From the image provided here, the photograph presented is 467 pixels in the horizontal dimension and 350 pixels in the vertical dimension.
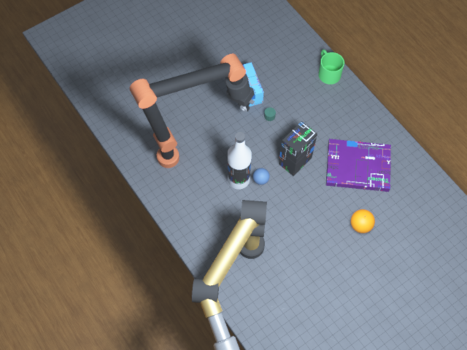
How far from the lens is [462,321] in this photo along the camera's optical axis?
2202 mm

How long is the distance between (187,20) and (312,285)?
1129mm

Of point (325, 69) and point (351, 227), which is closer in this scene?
point (351, 227)

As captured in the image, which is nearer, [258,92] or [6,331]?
[258,92]

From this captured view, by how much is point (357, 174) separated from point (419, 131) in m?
0.99

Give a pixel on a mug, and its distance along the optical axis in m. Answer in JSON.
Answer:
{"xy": [330, 67], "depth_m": 2.607}

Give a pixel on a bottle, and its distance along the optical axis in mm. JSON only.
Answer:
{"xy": [238, 162], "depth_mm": 2223}

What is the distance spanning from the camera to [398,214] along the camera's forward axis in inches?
92.85

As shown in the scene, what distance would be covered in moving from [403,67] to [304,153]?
131.0cm

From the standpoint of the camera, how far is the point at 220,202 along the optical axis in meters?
2.37

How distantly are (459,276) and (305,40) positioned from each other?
102.7cm

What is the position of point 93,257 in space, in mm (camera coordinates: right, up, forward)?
(-588, -349, 2984)

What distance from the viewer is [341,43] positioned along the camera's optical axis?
3472mm

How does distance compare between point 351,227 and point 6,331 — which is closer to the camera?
point 351,227

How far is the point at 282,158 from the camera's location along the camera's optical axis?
7.798 feet

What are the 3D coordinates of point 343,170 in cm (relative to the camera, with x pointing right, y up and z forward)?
(37.1, 1.6, 239.8)

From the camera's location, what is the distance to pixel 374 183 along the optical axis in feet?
7.80

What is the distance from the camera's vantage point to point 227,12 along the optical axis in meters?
2.72

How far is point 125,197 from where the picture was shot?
10.186 feet
